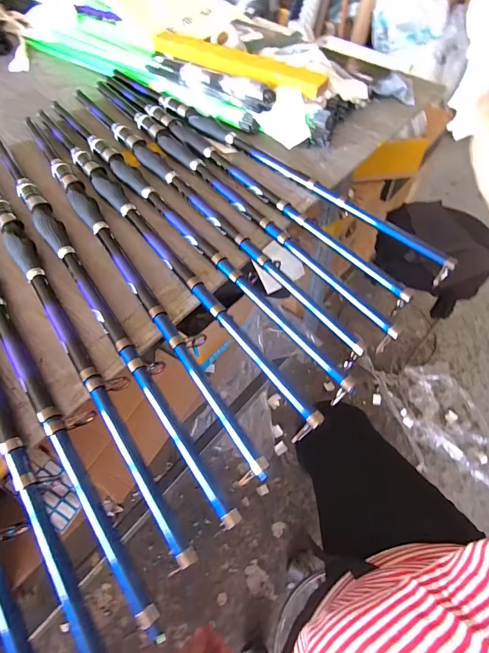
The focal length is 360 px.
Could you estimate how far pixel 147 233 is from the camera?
0.49 m

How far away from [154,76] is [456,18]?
6.725 feet

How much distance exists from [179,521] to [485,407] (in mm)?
1004

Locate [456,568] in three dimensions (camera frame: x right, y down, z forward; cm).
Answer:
(13.1, 15.0, 22.6)

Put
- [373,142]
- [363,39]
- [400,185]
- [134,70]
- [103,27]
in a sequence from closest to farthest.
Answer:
[373,142]
[134,70]
[103,27]
[400,185]
[363,39]

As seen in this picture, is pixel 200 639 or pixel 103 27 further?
pixel 103 27

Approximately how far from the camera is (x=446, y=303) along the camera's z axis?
3.035ft

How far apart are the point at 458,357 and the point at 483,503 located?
0.47 m

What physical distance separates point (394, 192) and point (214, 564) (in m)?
1.27

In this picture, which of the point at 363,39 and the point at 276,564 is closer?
the point at 276,564

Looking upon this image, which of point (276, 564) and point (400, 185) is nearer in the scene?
point (276, 564)

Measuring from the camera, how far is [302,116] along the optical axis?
1.915 feet

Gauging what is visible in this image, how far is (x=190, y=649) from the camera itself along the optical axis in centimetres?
51.7

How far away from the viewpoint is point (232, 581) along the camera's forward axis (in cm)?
94.4

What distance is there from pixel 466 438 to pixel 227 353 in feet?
2.55

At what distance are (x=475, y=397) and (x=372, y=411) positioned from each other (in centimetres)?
34.6

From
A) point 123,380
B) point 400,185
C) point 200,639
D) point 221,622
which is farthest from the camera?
point 400,185

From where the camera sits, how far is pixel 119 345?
402 millimetres

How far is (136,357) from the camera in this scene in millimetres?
394

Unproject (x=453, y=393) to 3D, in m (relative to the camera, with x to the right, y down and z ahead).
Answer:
(0.683, 0.218, 1.194)

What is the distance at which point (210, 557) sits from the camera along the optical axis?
38.44 inches

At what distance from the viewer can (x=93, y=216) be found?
51.0 cm

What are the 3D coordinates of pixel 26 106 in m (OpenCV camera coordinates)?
(-0.411, -0.414, 0.688)
